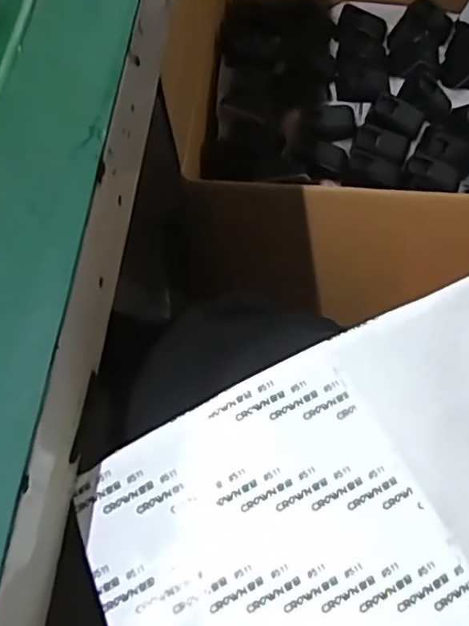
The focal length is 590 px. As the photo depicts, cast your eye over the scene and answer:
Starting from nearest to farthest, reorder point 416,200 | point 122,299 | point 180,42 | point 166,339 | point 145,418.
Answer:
1. point 145,418
2. point 166,339
3. point 416,200
4. point 180,42
5. point 122,299

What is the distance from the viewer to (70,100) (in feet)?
0.851

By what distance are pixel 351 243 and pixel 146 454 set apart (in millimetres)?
403

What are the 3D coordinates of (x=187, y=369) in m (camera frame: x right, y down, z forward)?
(-0.020, 0.024, 0.272)

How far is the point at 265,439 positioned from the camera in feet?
0.816

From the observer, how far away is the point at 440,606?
0.753ft

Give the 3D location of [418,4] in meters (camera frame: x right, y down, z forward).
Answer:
(0.249, -0.417, 0.734)

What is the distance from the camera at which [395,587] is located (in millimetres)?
232

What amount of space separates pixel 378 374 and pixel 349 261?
366 millimetres

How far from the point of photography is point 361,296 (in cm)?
61.2

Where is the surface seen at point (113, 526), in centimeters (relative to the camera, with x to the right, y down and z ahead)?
(-4.7, 8.2, 25.2)

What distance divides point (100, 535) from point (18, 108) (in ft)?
0.606

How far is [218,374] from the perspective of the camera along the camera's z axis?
0.262m

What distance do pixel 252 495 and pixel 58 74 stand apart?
20.3cm

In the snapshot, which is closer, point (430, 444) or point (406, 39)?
point (430, 444)

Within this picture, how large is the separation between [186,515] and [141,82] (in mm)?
198

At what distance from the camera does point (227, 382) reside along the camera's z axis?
0.257m

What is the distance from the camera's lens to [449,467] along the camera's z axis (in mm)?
242

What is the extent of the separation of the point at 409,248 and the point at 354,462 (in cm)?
38.9

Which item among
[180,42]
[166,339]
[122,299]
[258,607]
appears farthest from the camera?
[122,299]

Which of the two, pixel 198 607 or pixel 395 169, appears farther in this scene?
pixel 395 169

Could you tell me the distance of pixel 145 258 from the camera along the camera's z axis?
100.5cm

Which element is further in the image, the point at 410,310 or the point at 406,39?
the point at 406,39
